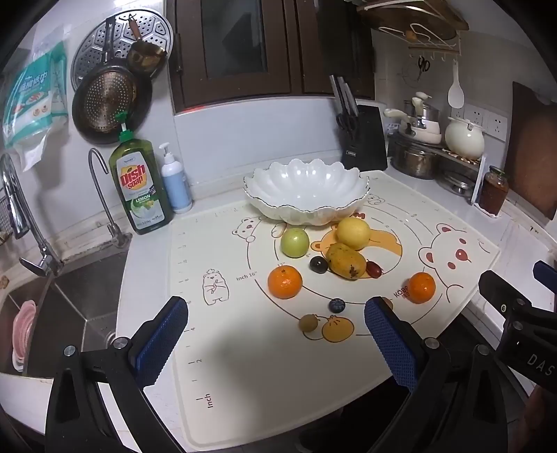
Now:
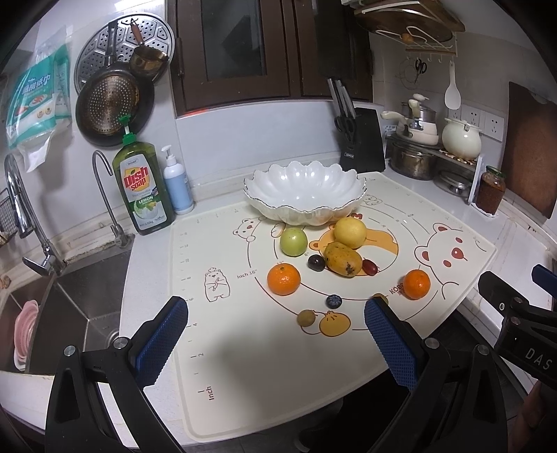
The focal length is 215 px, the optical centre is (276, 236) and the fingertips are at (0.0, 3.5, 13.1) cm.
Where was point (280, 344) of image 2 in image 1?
[281, 349]
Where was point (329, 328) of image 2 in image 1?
[332, 333]
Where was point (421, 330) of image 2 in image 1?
[424, 332]
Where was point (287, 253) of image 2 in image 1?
[288, 255]
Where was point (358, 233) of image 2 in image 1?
[362, 235]
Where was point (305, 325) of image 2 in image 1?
[308, 331]
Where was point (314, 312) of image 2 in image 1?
[316, 316]
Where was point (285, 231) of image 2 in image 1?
[286, 232]
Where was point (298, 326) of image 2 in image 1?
[300, 331]
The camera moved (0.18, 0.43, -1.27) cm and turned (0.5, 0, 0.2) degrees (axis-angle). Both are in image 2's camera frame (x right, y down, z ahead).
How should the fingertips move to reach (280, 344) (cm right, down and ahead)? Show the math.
Same point in image 1: (281, 349)
Lens distortion: too large to triangulate
Depth ≈ 24.2 cm
Right of the camera ≈ 0.6 cm
Down from the camera ≈ 13.2 cm
From the fingertips = (right, down, depth) - fingertips = (0.6, 13.2, 24.2) - (0.0, 3.5, 13.1) = (0.6, 9.7, 11.1) cm
Between the fingers? no
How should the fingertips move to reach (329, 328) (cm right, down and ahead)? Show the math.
Same point in image 1: (332, 333)
Lens distortion: too large to triangulate
Depth ≈ 25.3 cm
Right of the camera ≈ 6.9 cm
Down from the camera ≈ 11.7 cm
From the fingertips = (right, down, depth) - fingertips = (6.9, 11.7, 25.3) - (0.0, 3.5, 13.1) = (6.9, 8.2, 12.2) cm
Between the fingers? no
